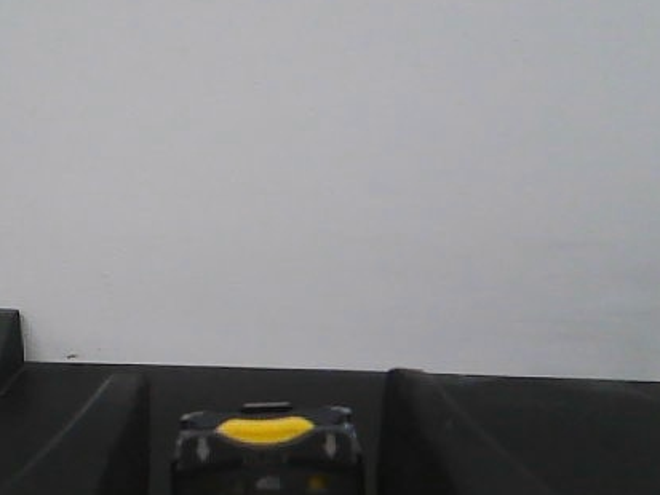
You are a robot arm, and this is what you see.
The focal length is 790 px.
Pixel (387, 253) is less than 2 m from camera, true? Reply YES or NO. YES.
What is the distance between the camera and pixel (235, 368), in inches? Somewhere near 37.4 in.
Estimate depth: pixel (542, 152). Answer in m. Around 0.880 m.
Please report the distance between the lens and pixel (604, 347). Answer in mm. 964 mm, roughly.
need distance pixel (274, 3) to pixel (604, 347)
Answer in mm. Straight line: 550 mm.
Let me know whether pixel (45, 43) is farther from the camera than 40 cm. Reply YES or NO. YES.
